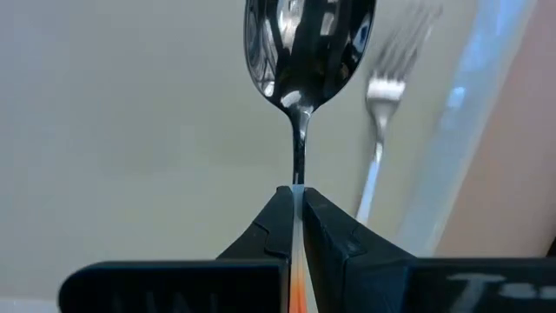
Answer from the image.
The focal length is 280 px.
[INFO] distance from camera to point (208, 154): 17.7 cm
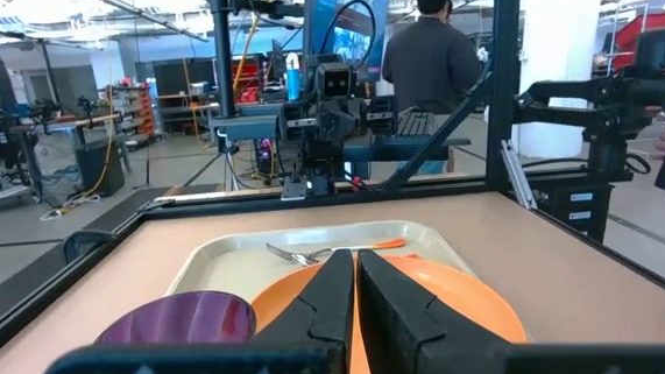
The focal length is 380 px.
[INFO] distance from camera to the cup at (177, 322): 24.1 cm
